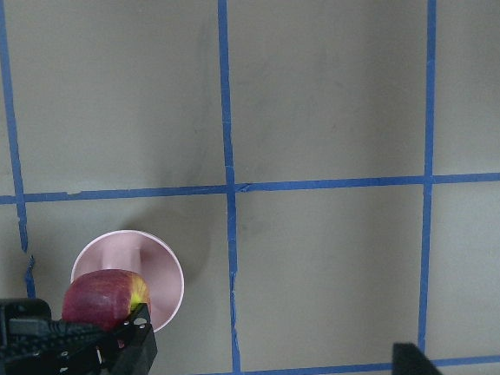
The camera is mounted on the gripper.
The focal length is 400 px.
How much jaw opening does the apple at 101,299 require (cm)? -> 7.8
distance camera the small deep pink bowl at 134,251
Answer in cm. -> 45.7
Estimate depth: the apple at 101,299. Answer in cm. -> 33.3
